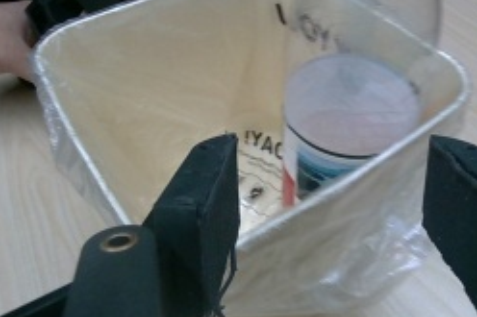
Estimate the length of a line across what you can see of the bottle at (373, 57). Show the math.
Physical span ≈ 5.4 cm
Edge pixels: (285, 55), (427, 59)
Apparent span = √((427 − 285)² + (59 − 55)²) = 142 px
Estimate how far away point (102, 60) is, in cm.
22.6
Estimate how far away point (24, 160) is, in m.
0.332
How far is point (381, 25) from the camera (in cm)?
13.5
